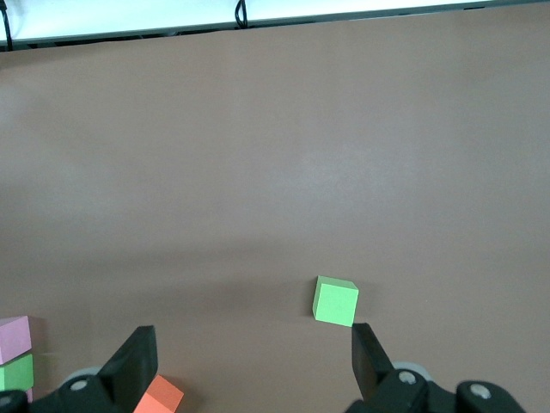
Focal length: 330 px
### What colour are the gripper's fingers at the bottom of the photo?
The gripper's fingers are black.

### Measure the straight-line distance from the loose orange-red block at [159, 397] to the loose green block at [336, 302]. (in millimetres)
330 mm

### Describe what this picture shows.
A black robot gripper is over a plain brownish-grey surface with a green block on its own, an orange block partly hidden by a finger, and a pink and a green block together at the left edge.

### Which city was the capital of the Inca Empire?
Cusco was the capital of the Inca Empire.

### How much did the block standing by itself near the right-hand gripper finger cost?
The photo can't tell us what that block cost.

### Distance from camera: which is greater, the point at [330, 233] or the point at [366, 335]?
the point at [330, 233]

